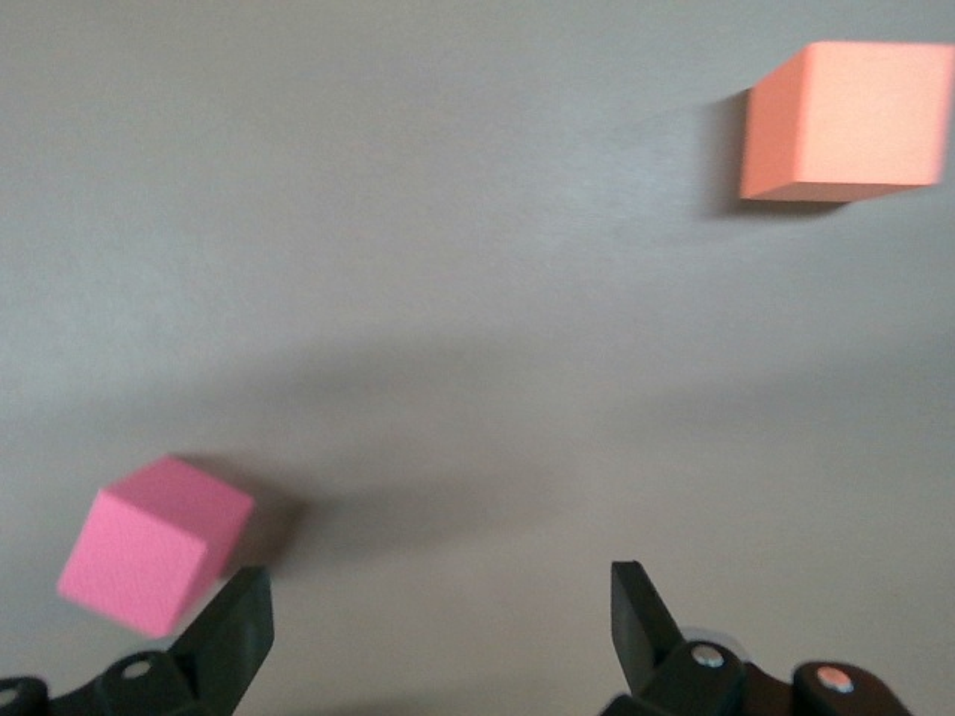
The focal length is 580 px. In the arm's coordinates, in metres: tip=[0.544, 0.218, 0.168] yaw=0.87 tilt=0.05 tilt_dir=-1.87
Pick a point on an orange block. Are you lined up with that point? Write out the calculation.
Orange block: at (843, 120)
Spot straight below the gripper: (473, 421)
Offset right in the image ≈ 0.173 m
Offset up in the image ≈ 0.151 m
Image right, in the arm's axes = (cos(yaw), sin(yaw)) = (cos(0.87), sin(0.87)) = (0.645, 0.764)
Image up, in the arm's axes = (-sin(yaw), cos(yaw)) = (-0.764, 0.645)
Move = offset right · image right + offset up · image up = 0.173 · (0.645, 0.764) + 0.151 · (-0.764, 0.645) = (-0.004, 0.230) m
Goal = tip + move = (0.544, 0.218) + (-0.004, 0.230) = (0.540, 0.448) m
Length of the move = √((-0.004)² + 0.230²) = 0.230 m
Lined up (within 0.02 m)? 0.230 ≥ 0.02, so no
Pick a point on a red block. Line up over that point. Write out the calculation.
Red block: at (151, 546)
Spot straight below the gripper: (473, 421)
Offset right in the image ≈ -0.162 m
Offset up in the image ≈ -0.049 m
Image right, in the arm's axes = (cos(yaw), sin(yaw)) = (cos(0.87), sin(0.87)) = (0.645, 0.764)
Image up, in the arm's axes = (-sin(yaw), cos(yaw)) = (-0.764, 0.645)
Move = offset right · image right + offset up · image up = -0.162 · (0.645, 0.764) + (-0.049) · (-0.764, 0.645) = (-0.067, -0.155) m
Goal = tip + move = (0.544, 0.218) + (-0.067, -0.155) = (0.477, 0.063) m
Length of the move = √((-0.067)² + (-0.155)²) = 0.169 m
Already lined up (within 0.02 m)? 0.169 ≥ 0.02, so no
